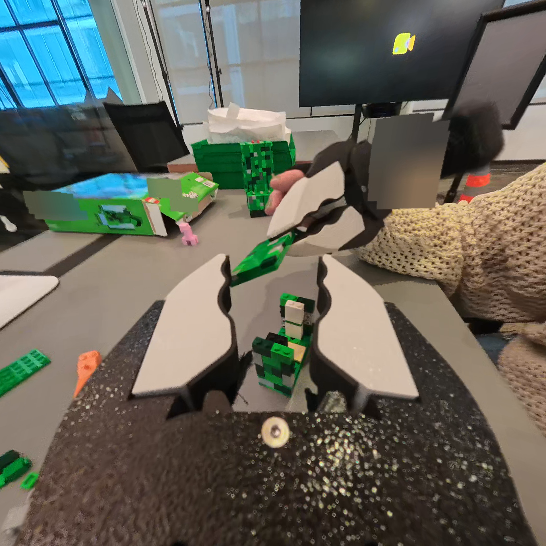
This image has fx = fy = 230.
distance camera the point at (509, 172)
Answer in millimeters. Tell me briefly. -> The camera sees the point at (509, 172) at a depth of 3090 millimeters.
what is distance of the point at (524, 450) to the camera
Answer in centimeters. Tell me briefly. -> The distance between the lens and the point at (524, 450) is 16.1 centimeters.
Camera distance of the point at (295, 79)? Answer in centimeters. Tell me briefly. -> The point at (295, 79) sits 336.6 centimeters from the camera.
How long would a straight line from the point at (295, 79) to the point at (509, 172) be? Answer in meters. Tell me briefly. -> The real-world distance between the point at (295, 79) and the point at (509, 172) is approximately 3.240 meters.
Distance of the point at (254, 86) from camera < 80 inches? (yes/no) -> no
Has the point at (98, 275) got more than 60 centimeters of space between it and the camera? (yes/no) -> no
